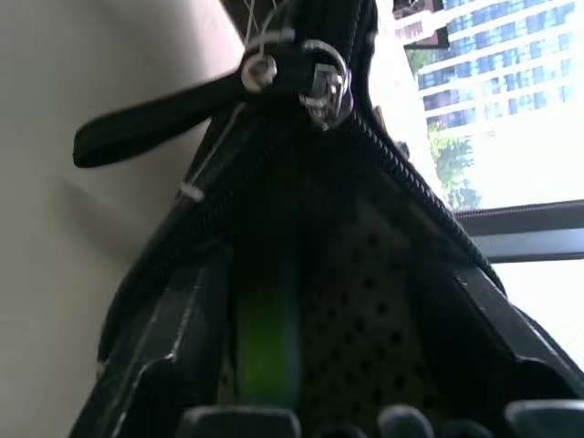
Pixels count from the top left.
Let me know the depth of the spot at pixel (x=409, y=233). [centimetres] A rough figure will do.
Depth: 8 cm.
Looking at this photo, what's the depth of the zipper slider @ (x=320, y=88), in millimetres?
Estimated at 70 mm.
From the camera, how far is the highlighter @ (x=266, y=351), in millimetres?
The depth is 83 mm.
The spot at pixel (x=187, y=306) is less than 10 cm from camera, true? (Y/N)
Y
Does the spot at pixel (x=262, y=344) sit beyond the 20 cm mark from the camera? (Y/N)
N
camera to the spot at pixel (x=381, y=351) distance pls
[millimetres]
About 85 mm.
